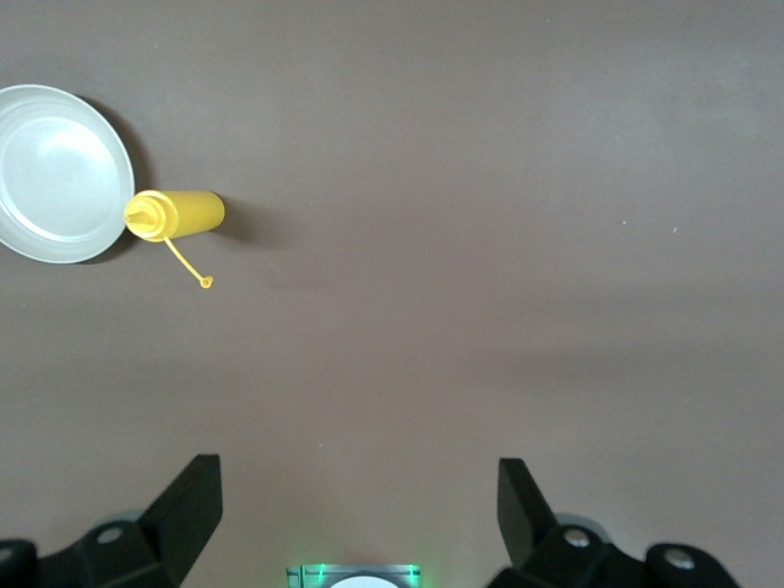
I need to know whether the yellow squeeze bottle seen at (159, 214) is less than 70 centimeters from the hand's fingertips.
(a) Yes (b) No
a
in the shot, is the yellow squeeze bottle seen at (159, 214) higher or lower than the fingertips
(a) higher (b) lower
a
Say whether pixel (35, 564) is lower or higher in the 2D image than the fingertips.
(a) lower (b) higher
a
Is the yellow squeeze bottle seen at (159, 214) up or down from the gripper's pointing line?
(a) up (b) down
a
